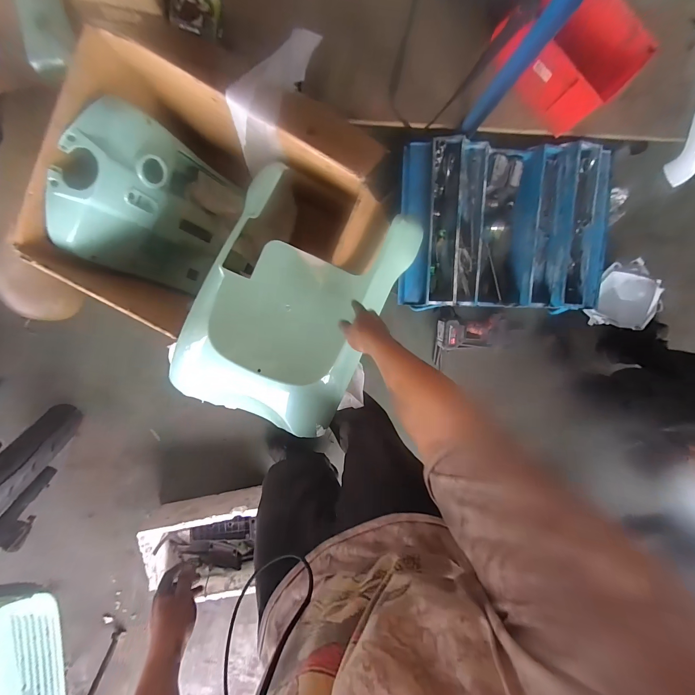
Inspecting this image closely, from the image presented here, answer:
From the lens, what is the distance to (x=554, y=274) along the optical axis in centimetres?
104.5

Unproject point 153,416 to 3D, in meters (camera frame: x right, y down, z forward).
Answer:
(-0.748, 0.264, 1.224)

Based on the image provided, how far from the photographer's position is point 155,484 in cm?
127.2

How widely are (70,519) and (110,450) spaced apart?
33.5 cm

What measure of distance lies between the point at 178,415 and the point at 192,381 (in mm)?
558

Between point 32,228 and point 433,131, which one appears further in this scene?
point 433,131

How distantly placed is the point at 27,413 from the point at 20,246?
2.987 feet

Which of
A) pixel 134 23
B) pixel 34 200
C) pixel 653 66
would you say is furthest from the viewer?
pixel 653 66

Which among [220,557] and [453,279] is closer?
[453,279]

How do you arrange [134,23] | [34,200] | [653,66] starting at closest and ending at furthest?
[34,200], [134,23], [653,66]

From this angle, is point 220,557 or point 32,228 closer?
point 32,228

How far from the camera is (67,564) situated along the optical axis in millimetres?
1263

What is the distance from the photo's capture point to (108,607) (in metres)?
1.26

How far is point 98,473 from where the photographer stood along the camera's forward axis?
1225mm

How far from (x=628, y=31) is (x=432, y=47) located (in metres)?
0.48

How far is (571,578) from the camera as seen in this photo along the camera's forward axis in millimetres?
167

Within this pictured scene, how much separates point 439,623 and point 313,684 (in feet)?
0.36

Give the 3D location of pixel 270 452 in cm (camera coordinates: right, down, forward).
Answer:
(-30.7, 41.8, 126.6)

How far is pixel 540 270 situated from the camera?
3.540 feet

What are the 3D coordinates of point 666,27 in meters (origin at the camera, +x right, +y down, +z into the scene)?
(0.921, -0.925, 0.917)

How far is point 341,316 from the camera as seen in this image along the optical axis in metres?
0.70

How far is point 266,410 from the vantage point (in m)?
0.84

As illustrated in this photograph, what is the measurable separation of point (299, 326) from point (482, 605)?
0.60m
